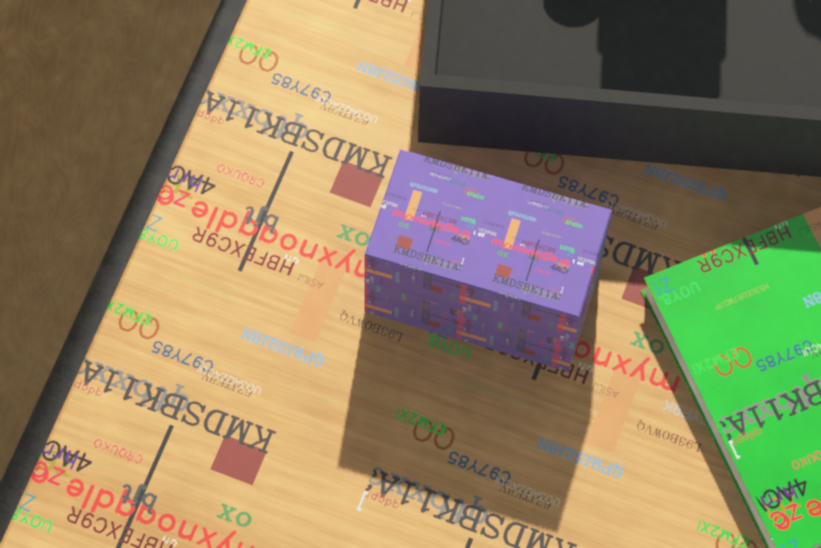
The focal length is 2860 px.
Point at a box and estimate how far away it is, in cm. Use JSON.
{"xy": [484, 259], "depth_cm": 147.4}
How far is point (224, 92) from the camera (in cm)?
160.0
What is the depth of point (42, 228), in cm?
205.9
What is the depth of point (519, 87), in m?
1.521
